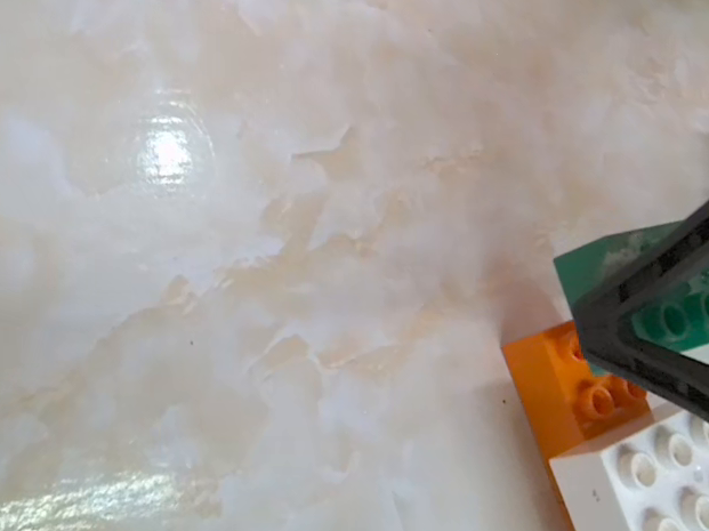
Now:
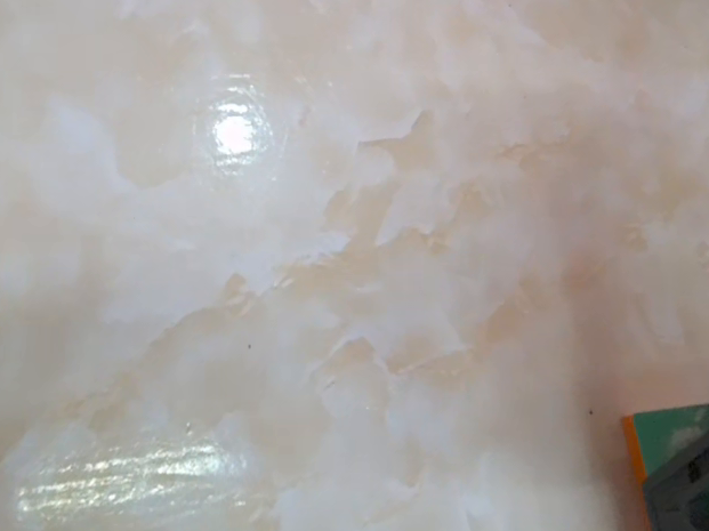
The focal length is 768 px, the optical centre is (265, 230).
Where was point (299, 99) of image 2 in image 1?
[237, 114]
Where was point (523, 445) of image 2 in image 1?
[444, 432]
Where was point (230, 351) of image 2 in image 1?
[173, 347]
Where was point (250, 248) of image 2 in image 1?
[192, 251]
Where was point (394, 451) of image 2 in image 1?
[327, 439]
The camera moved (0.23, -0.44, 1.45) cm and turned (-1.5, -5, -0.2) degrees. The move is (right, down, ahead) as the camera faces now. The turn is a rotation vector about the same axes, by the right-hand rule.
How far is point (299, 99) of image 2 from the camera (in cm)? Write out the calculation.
In image 1: (237, 114)
Lens distortion: small, but non-square pixels can throw off triangulation
Depth by eye ≈ 21.9 cm
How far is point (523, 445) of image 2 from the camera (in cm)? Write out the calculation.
In image 1: (444, 432)
Lens distortion: small, but non-square pixels can throw off triangulation
Depth by eye ≈ 21.0 cm
